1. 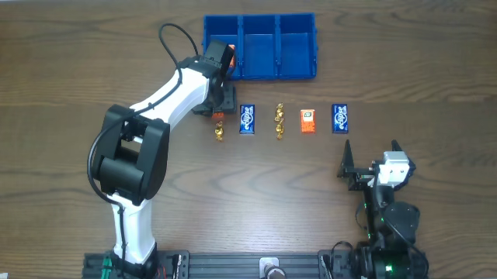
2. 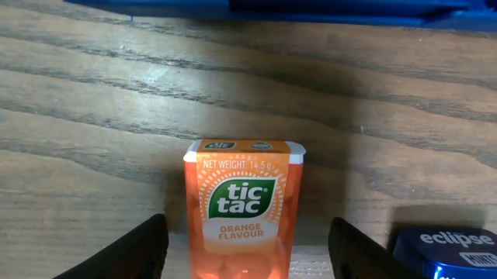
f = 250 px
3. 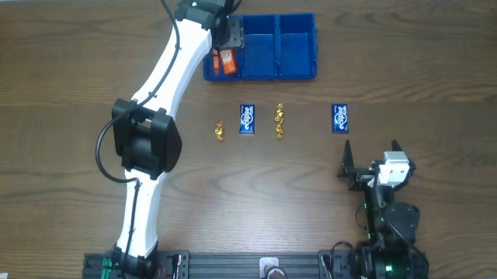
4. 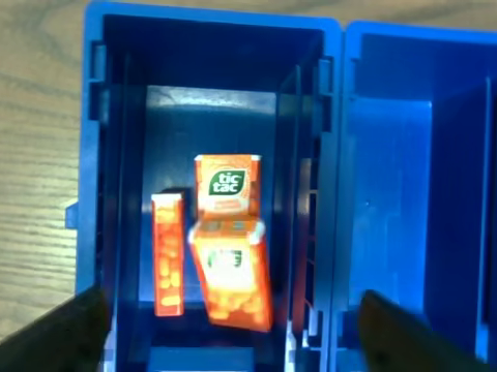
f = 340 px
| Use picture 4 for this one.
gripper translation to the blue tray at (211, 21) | Left 1.0 cm; up 7.4 cm; forward 7.3 cm. |
